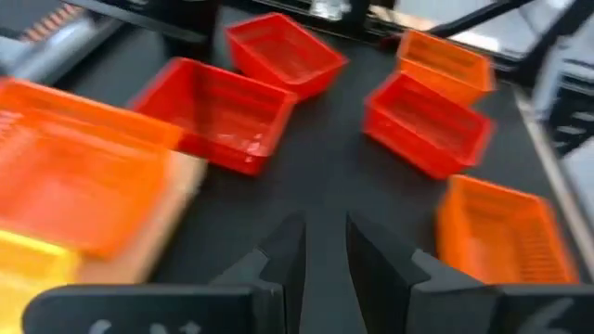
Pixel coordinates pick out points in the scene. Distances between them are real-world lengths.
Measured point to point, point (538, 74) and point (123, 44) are 751 millimetres apart.
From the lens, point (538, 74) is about 581 millimetres away.
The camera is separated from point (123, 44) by 467 millimetres.
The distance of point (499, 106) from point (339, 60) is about 337 millimetres.
